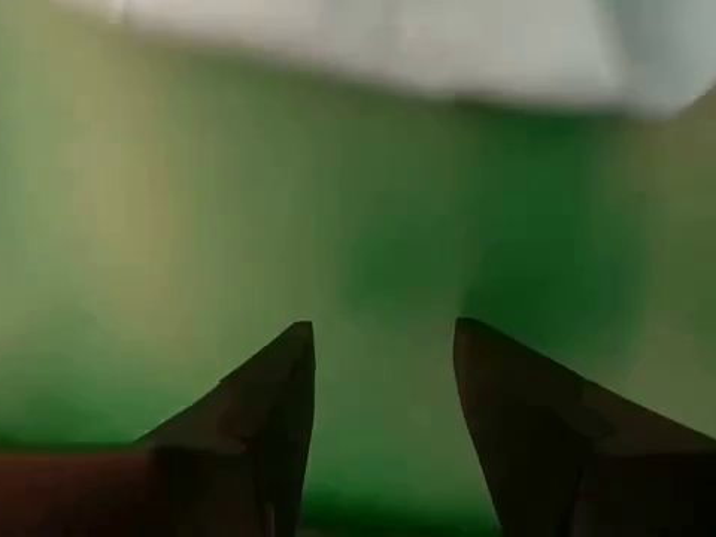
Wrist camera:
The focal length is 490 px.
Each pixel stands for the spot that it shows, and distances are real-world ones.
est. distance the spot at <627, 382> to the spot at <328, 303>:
7.0 cm
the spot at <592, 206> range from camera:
10.0 cm
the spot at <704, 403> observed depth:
10.6 cm
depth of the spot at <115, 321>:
14.6 cm
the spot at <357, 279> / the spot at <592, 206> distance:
5.4 cm
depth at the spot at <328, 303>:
12.3 cm
